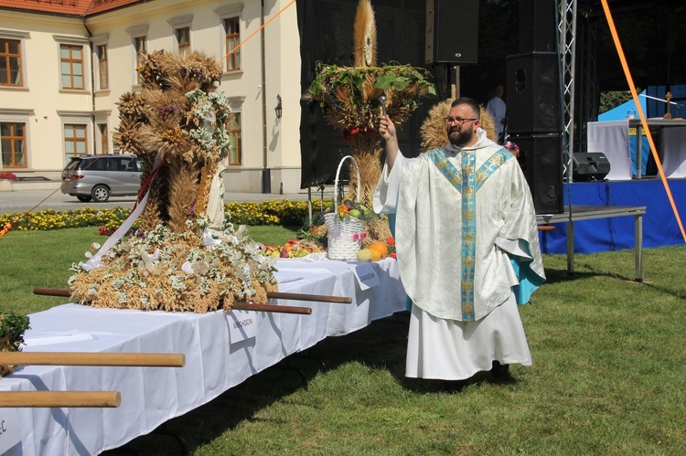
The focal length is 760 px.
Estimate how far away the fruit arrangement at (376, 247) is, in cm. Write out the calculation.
Edges: (356, 254), (394, 246)
True span: about 28.4 cm
Apparent span = sqrt((394 - 356)^2 + (254 - 246)^2) = 39 px
Distance from the camera = focal length * true span / apparent span = 760 * 28.4 / 39 = 553.4 cm
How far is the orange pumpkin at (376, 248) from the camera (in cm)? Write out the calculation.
Edges: (368, 248), (387, 248)
True span: about 14.5 cm
Apparent span = 387 - 368 = 19 px
Distance from the camera = focal length * true span / apparent span = 760 * 14.5 / 19 = 580.0 cm
